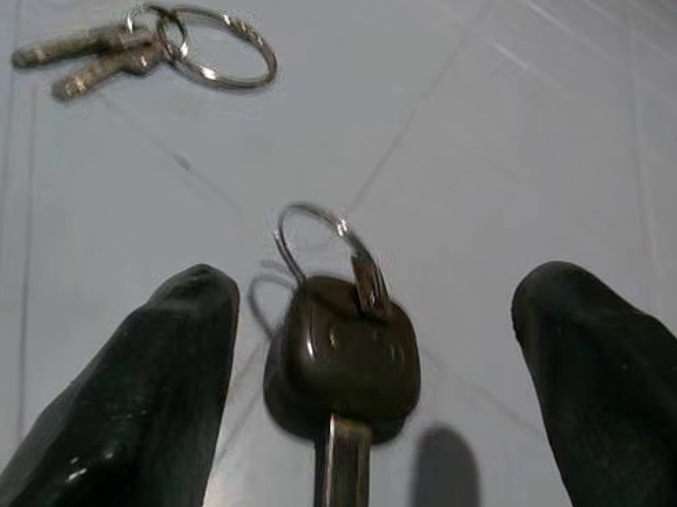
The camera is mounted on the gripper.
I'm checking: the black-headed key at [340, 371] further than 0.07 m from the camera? yes
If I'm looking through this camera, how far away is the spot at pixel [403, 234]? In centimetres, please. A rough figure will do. 16 cm
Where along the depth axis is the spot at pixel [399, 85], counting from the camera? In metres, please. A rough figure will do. 0.22 m
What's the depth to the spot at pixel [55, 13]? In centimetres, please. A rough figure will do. 17 cm
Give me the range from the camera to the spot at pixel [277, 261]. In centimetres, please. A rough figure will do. 14 cm
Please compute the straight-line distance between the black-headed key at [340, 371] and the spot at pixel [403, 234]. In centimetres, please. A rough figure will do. 6 cm
